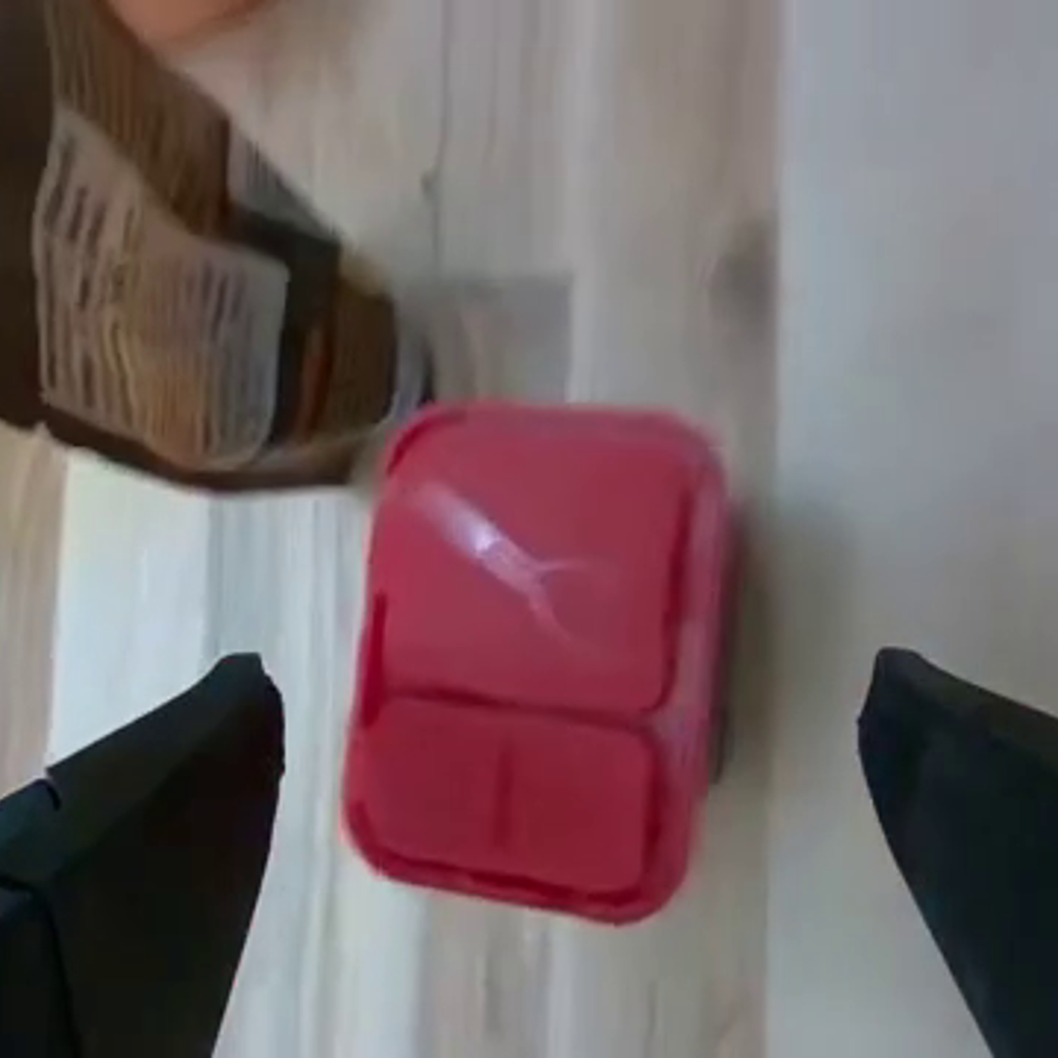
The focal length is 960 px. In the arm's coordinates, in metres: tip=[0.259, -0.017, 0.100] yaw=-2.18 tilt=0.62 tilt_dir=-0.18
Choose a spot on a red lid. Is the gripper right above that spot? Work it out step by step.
Red lid: at (548, 545)
Spot straight below the gripper: (589, 707)
Error right in the image ≈ -0.005 m
Error up in the image ≈ 0.021 m
Image right, in the arm's axes = (cos(yaw), sin(yaw)) = (cos(-2.18), sin(-2.18)) = (-0.572, -0.820)
Image up, in the arm's axes = (-sin(yaw), cos(yaw)) = (0.820, -0.572)
Move = error right × image right + error up × image up = -0.005 × (-0.572, -0.820) + 0.021 × (0.820, -0.572) = (0.020, -0.008) m
New position = tip + move = (0.259, -0.017) + (0.020, -0.008) = (0.279, -0.025) m
Length of the move = √(0.020² + (-0.008)²) = 0.022 m
Lined up (within 0.02 m)? 0.022 ≥ 0.02, so no
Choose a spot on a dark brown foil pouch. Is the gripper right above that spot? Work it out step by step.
Dark brown foil pouch: at (183, 336)
Spot straight below the gripper: (589, 707)
Error right in the image ≈ -0.069 m
Error up in the image ≈ 0.063 m
Image right, in the arm's axes = (cos(yaw), sin(yaw)) = (cos(-2.18), sin(-2.18)) = (-0.572, -0.820)
Image up, in the arm's axes = (-sin(yaw), cos(yaw)) = (0.820, -0.572)
Move = error right × image right + error up × image up = -0.069 × (-0.572, -0.820) + 0.063 × (0.820, -0.572) = (0.091, 0.021) m
New position = tip + move = (0.259, -0.017) + (0.091, 0.021) = (0.350, 0.004) m
Length of the move = √(0.091² + 0.021²) = 0.093 m
Lined up (within 0.02 m)? 0.093 ≥ 0.02, so no
